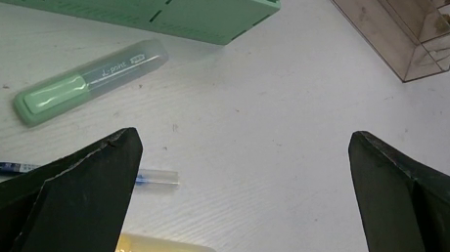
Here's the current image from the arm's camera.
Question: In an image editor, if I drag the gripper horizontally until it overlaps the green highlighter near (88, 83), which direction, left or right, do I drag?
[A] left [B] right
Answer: A

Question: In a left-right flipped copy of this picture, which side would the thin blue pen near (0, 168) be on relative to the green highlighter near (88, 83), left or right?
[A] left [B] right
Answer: B

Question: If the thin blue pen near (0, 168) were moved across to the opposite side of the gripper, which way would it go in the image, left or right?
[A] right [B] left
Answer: A

